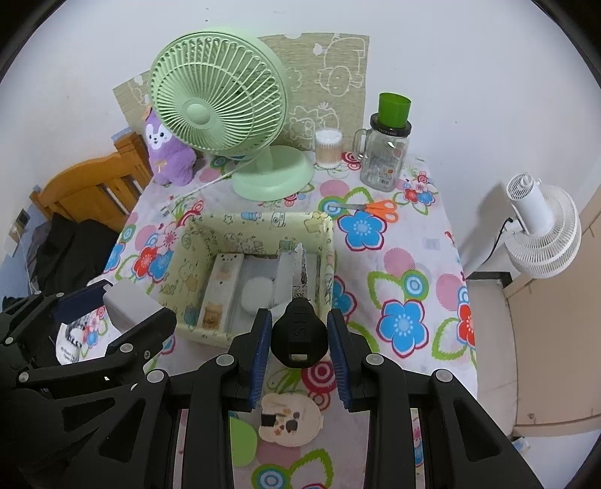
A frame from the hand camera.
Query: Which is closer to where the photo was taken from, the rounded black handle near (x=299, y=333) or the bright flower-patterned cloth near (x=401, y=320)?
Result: The rounded black handle.
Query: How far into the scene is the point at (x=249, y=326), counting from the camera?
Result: 0.306m.
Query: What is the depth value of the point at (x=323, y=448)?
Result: 0.219m.
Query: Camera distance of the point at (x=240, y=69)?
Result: 0.189m.
